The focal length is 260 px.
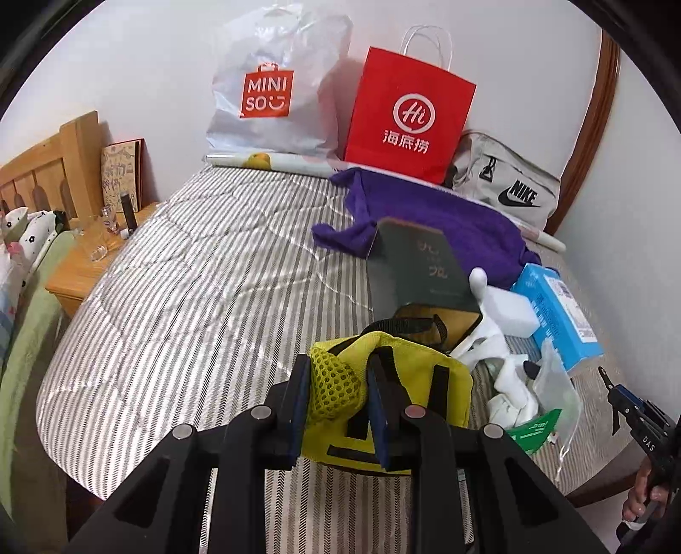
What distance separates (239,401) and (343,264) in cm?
18.3

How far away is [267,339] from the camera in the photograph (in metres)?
0.209

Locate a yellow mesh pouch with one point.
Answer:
(420,369)

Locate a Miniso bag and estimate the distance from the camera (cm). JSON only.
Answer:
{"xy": [273, 90], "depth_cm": 32.4}

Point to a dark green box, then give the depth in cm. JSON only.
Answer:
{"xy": [422, 264], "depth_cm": 21.2}

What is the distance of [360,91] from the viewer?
379 mm

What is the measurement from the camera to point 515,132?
489 mm

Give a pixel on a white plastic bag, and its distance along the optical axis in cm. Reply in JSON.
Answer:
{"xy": [507, 384], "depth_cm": 17.3}

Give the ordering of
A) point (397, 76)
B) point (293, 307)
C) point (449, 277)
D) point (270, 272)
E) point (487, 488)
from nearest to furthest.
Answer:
point (487, 488)
point (449, 277)
point (293, 307)
point (270, 272)
point (397, 76)

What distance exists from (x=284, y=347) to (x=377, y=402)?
133mm

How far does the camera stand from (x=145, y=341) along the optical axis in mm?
177

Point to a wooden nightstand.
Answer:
[85,264]

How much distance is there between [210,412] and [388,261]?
7.30 inches

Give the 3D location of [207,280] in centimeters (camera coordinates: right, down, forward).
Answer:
(-12.8, -1.5, 23.7)

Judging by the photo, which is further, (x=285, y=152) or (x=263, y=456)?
(x=285, y=152)

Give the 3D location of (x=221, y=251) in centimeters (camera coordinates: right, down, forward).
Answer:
(-12.8, -5.0, 26.9)

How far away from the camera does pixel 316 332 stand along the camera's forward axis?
22.2 centimetres

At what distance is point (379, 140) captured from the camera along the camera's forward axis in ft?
1.485

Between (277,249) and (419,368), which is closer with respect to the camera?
(419,368)

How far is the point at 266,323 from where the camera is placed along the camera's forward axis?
0.218 meters

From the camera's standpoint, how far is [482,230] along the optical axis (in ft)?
1.443

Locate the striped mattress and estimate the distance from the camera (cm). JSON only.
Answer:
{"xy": [192, 277], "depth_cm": 23.5}

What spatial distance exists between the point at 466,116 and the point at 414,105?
0.116 metres
